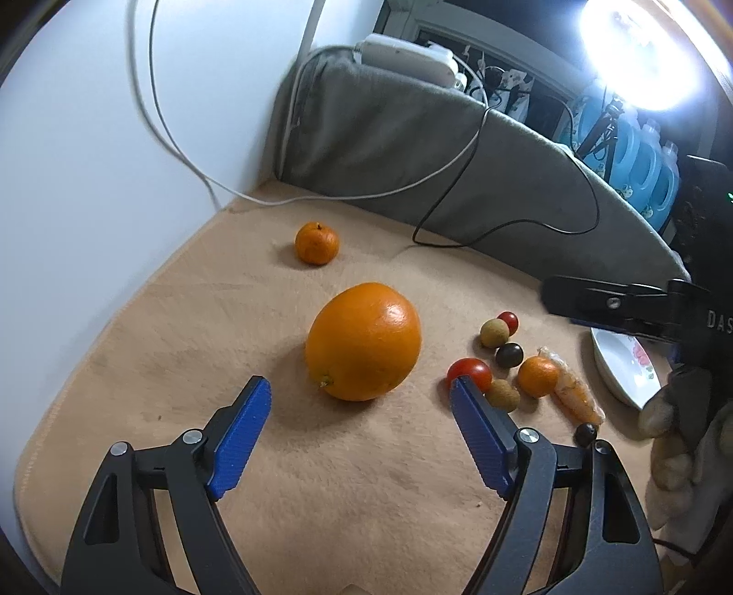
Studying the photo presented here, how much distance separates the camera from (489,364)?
21.8cm

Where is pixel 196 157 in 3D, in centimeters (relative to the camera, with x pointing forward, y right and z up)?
(18.6, -14.1, 12.5)

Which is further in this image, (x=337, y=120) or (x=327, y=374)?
(x=337, y=120)

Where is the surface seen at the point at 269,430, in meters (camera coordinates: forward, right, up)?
(0.136, -0.049, -0.068)

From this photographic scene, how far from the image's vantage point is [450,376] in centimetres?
18.8

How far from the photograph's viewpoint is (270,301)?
0.20 m

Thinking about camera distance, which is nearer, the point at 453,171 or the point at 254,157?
the point at 254,157

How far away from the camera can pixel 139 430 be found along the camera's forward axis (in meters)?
0.11

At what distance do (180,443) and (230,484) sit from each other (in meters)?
0.02

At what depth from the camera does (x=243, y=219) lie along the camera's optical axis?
0.888ft

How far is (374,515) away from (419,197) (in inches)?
13.52

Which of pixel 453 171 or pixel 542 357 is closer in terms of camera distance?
pixel 542 357

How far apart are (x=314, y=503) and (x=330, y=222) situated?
10.88 inches

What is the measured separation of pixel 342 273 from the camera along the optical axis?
251mm

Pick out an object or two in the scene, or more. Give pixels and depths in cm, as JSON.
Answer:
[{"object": "large orange", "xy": [363, 341], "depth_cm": 13.6}]

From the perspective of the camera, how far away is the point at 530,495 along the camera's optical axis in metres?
0.05

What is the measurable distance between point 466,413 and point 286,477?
0.305 feet

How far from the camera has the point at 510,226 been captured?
336 millimetres
